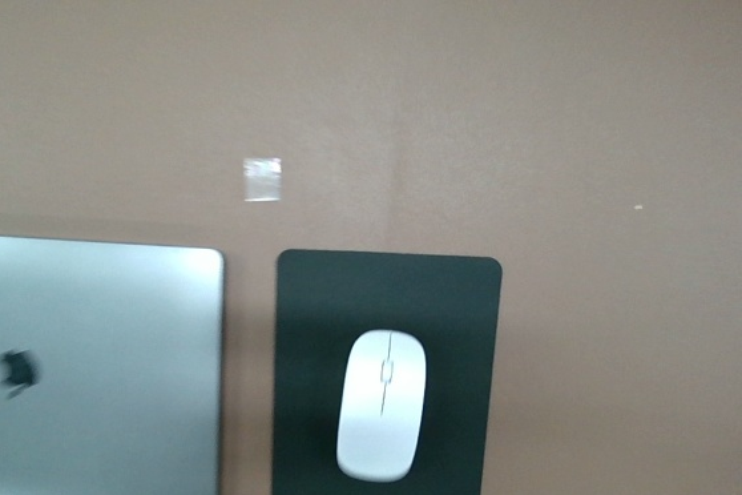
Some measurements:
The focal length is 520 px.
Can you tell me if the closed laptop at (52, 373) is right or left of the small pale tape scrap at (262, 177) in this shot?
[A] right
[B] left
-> [B]
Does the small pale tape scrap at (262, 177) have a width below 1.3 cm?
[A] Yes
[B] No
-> [B]
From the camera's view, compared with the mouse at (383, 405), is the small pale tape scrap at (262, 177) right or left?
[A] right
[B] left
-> [B]
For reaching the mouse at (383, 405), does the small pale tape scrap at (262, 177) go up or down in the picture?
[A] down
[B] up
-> [A]
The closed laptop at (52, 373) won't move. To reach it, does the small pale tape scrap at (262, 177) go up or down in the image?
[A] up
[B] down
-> [B]
